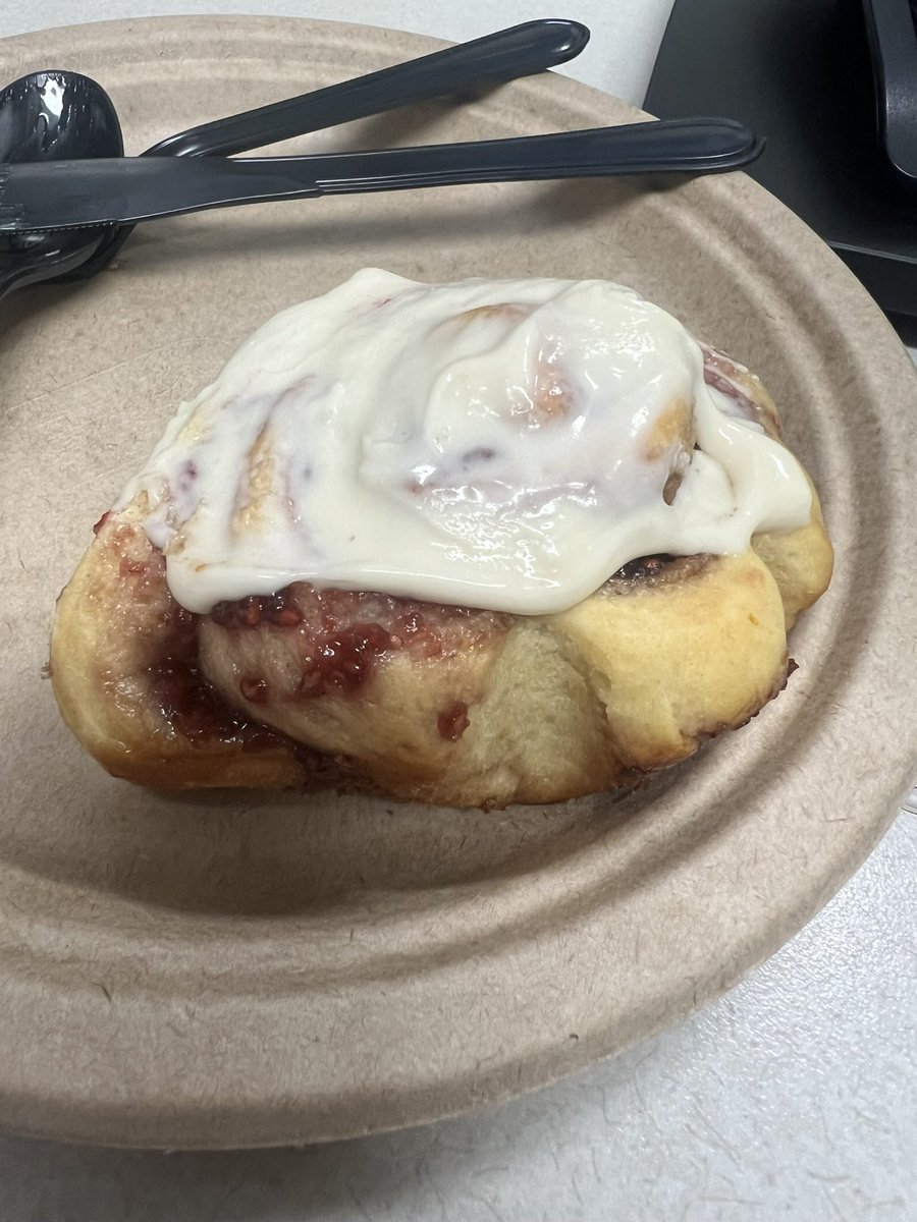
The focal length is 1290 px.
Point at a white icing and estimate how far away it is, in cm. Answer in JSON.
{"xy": [459, 450], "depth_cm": 18.4}
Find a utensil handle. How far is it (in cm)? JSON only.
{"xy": [542, 155], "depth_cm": 25.4}
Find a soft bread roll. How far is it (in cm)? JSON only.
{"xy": [430, 667], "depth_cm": 18.1}
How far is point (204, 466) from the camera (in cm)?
19.8
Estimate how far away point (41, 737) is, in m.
0.214
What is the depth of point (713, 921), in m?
0.179
